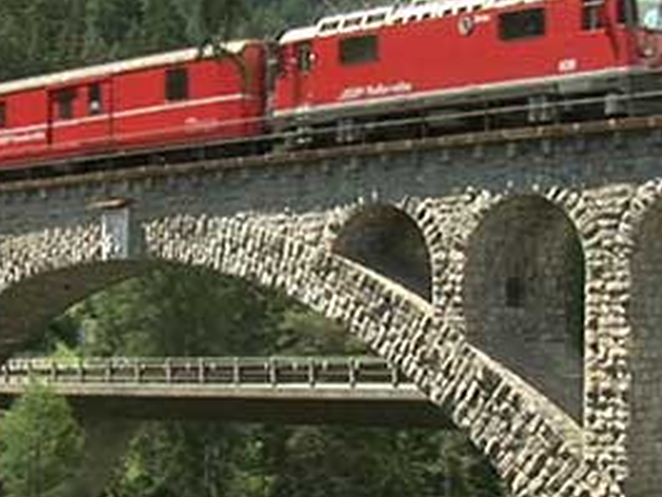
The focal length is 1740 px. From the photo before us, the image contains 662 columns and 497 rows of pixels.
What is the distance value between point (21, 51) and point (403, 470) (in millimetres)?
33912

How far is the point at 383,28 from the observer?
61.7 ft

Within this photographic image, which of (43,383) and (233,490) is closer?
(43,383)

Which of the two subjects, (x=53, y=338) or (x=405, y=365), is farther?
(x=53, y=338)

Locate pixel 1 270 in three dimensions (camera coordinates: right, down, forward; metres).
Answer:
(-4.50, 0.30, 23.50)

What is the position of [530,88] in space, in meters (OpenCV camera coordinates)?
(1.95, -1.57, 17.50)

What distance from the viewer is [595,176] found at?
16.0 m

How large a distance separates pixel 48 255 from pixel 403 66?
6566mm

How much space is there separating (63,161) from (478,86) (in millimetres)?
7325

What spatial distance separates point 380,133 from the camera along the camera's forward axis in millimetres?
19632

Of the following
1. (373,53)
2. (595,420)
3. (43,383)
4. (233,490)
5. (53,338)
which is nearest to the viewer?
(595,420)

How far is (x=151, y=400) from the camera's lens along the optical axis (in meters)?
29.6

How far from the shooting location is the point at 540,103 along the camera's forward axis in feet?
56.2

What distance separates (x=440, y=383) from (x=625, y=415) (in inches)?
94.3

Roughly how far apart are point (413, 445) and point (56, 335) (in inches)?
526

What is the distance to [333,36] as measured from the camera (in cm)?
1931

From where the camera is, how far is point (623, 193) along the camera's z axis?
1577cm

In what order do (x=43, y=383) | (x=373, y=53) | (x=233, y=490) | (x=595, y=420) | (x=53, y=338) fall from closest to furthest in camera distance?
(x=595, y=420)
(x=373, y=53)
(x=43, y=383)
(x=233, y=490)
(x=53, y=338)

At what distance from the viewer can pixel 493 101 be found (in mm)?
18335

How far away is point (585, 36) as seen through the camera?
56.4 feet

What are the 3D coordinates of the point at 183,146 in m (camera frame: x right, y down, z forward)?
(-1.79, -1.24, 21.15)

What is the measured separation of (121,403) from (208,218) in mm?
10394

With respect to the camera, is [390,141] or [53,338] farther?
[53,338]
